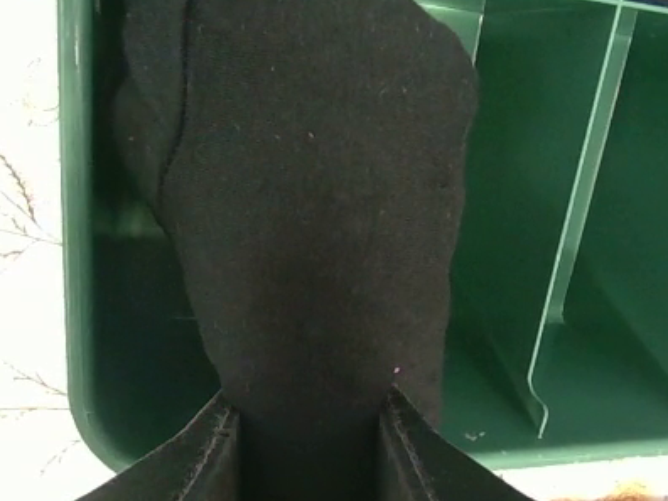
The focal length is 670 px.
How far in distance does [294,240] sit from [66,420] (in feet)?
0.519

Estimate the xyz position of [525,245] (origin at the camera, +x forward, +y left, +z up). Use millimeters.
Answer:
(189, -54, 1)

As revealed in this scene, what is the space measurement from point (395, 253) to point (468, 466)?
0.036 meters

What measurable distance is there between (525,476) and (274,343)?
230mm

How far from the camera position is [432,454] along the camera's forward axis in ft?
0.314

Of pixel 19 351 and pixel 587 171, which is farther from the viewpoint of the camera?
pixel 587 171

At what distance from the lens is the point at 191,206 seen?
4.20 inches

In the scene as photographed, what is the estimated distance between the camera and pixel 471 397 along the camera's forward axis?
191 mm

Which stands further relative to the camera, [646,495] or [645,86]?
[646,495]

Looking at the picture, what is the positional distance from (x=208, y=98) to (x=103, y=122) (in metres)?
0.027

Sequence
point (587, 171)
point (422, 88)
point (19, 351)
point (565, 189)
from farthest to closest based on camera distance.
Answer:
point (587, 171), point (19, 351), point (565, 189), point (422, 88)

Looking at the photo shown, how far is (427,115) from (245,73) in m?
0.029

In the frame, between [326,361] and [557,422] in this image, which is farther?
[557,422]

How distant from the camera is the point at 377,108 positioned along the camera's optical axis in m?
0.105

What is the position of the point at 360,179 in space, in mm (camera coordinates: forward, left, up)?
(105, -4, 11)

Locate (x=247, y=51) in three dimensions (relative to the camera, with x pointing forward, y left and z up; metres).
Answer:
(0.106, 0.014, 0.031)

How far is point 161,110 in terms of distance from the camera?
10.6 cm

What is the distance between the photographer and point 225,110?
10.5cm

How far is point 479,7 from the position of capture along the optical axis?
198 mm

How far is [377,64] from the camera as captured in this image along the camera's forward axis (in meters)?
0.106

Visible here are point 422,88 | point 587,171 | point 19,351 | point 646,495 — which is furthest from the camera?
point 646,495

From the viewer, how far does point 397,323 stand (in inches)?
4.44
